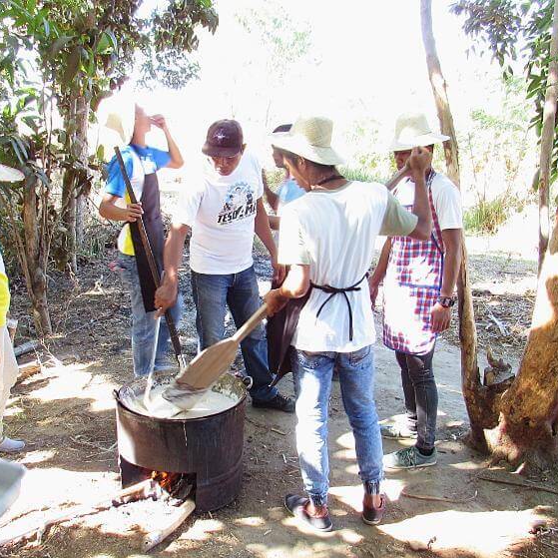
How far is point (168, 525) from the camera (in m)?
2.736
